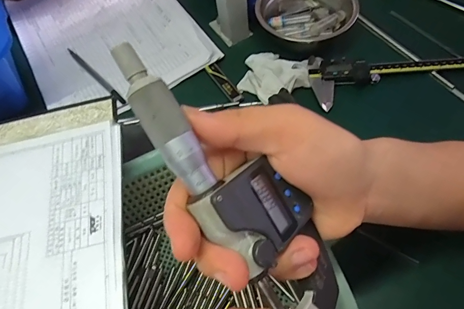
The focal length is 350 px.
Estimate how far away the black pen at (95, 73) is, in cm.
47.3
